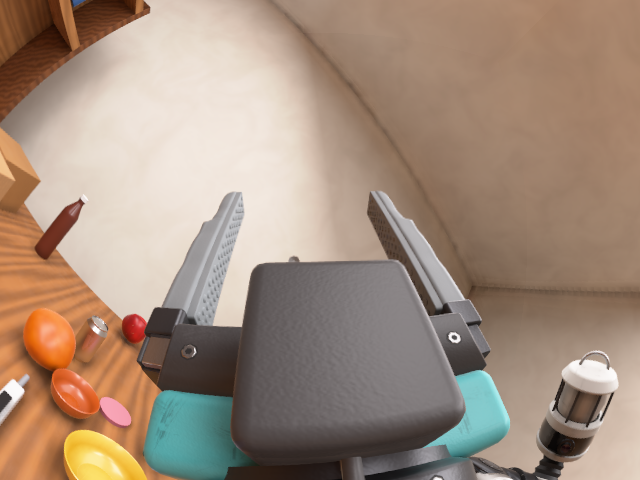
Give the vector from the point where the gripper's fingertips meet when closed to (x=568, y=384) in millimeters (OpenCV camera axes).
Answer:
(445, 278, 97)

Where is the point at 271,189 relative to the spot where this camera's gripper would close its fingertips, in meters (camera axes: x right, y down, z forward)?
(-0.308, -0.305, 1.513)

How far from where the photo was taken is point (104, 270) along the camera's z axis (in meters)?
1.112

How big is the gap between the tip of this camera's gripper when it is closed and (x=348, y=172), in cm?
194.1

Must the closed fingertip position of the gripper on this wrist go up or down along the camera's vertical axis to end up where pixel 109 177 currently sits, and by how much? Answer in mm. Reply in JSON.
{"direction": "up", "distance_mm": 331}

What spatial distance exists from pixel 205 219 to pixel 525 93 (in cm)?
223.2

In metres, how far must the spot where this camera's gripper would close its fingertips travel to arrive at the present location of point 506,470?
0.545

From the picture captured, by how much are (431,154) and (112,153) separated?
7.955 feet

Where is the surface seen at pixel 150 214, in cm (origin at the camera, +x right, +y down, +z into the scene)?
(-95.7, -14.4, 127.3)

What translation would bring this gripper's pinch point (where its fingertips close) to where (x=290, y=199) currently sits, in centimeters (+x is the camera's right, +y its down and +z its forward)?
(-18.9, -24.8, 158.4)

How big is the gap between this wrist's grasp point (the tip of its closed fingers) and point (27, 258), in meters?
0.951

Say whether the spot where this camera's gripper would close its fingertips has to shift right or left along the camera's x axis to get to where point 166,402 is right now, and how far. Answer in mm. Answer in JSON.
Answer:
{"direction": "left", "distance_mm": 24}

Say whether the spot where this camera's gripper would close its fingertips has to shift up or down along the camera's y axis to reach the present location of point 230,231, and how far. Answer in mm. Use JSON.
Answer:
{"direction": "down", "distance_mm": 20}

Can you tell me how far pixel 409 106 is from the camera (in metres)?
1.898

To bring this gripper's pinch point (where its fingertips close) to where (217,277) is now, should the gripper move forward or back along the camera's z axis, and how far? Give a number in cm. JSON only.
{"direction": "back", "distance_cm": 6.4}

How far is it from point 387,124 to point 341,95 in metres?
0.493

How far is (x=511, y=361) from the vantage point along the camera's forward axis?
1.998 meters

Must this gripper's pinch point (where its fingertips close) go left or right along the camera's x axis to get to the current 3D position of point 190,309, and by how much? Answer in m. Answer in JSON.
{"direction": "left", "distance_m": 0.034}

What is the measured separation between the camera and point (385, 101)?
2.000 metres

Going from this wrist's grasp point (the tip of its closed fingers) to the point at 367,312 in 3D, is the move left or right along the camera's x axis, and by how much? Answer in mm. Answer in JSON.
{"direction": "right", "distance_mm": 16}
